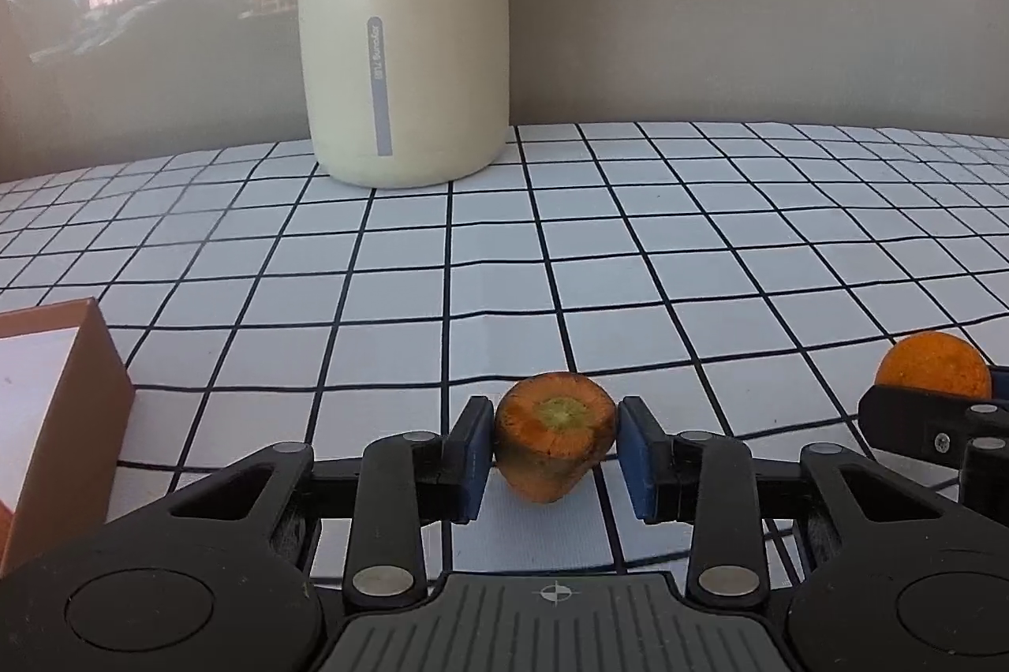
If a sideways scanning beam hits the small orange located at (940, 363) after the carrot stub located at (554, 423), is it travelling toward the left or right? -> Right
Seen from the camera, does reaching the small orange located at (940, 363) from its right put the hand between the carrot stub and the small orange located at (940, 363)? -> No
